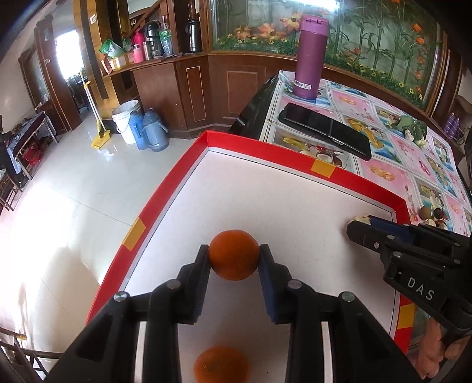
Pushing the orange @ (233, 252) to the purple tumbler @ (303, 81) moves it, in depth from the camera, farther
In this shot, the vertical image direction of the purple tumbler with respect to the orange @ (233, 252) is up.
